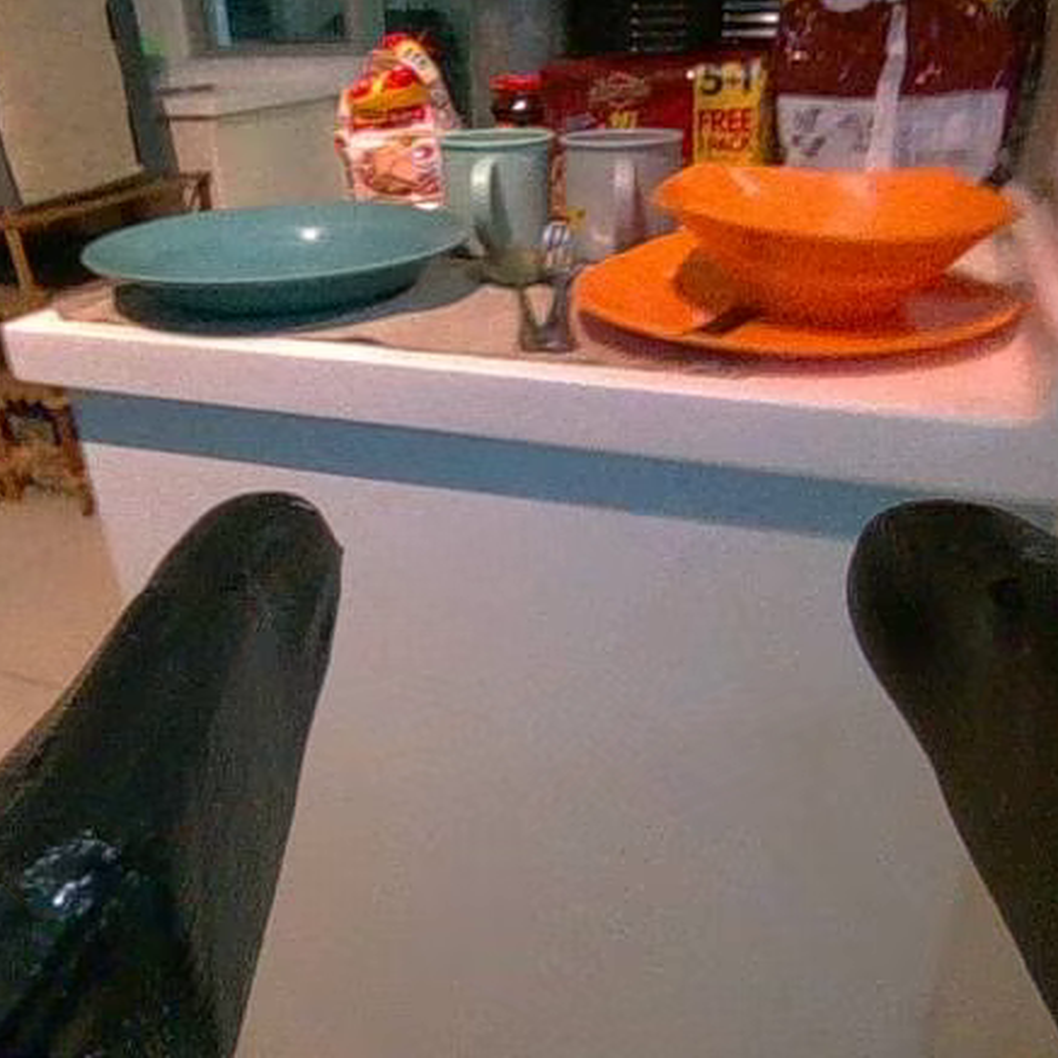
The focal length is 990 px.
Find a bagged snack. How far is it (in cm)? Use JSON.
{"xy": [395, 107], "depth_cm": 80.3}
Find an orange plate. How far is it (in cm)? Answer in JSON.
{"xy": [659, 289], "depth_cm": 55.0}
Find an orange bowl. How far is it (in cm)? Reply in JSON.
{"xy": [783, 253], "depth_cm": 44.9}
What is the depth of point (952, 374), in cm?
42.5
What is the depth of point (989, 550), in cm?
8.4
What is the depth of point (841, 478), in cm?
41.0
